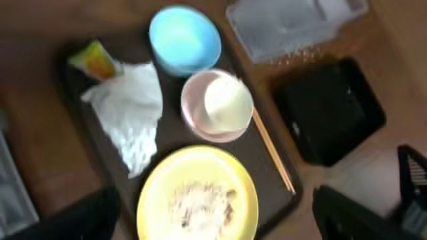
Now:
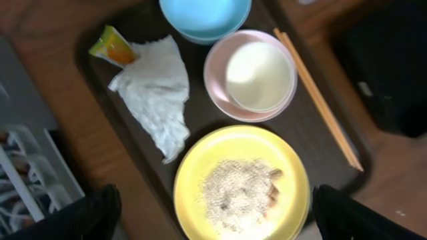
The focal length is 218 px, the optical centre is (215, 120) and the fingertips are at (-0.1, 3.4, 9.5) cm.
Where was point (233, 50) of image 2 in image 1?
[208, 82]
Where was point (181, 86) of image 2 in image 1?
[156, 105]
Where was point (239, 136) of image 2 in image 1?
[202, 156]
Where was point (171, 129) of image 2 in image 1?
[141, 143]
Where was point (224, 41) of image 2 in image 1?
[199, 74]
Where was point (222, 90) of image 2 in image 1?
[192, 114]
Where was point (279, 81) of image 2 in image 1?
[240, 111]
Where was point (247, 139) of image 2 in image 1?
[209, 159]
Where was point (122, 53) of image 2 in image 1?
[103, 68]
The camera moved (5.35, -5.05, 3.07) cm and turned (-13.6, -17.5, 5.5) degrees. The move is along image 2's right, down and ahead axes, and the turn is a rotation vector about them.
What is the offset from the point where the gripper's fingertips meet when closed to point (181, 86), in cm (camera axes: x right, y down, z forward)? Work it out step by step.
Match in image 1: (156, 105)
Lens distortion: small
Without the rotation = (156, 105) rotated by (13.6, 17.5, -5.5) degrees = (219, 55)
Parallax in x = 219 - 181 = 38 px
Pixels from centre = 219 - 215 = 4 px
Depth = (focal length * move right - pixels from centre * move ahead) / parallax = (218 * 5.35 - 4 * 3.07) / 38 = (1166.3 - 12.28) / 38 = 1154.02 / 38 = 30.4 cm
Right of the camera = (x - centre x) * depth / focal length = (181 - 215) * 30.4 / 218 = -4.7 cm
Down from the camera = (y - centre y) * depth / focal length = (86 - 120) * 30.4 / 218 = -4.7 cm
Offset = (right, down, depth) - fingertips = (-4.7, -4.7, 30.4) - (-0.1, 3.4, 9.5) = (-4.6, -8.1, 20.9) cm
Between the fingers? no
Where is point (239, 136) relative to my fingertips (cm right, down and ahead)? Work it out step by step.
Match in image 1: (202, 156)
Lens distortion: small
Without the rotation = (202, 156) rotated by (13.6, 17.5, -5.5) degrees = (271, 102)
Parallax in y = 102 - 136 = -34 px
Pixels from centre = 102 - 120 = -18 px
Depth = (focal length * move down - pixels from centre * move ahead) / parallax = (218 * (-5.05) - (-18) * 3.07) / (-34) = (-1100.9 - (-55.26)) / (-34) = -1045.64 / (-34) = 30.8 cm
Right of the camera = (x - centre x) * depth / focal length = (239 - 215) * 30.8 / 218 = 3.4 cm
Down from the camera = (y - centre y) * depth / focal length = (136 - 120) * 30.8 / 218 = 2.3 cm
Offset = (right, down, depth) - fingertips = (3.4, 2.3, 30.8) - (-0.1, 3.4, 9.5) = (3.5, -1.1, 21.3) cm
Between the fingers? no
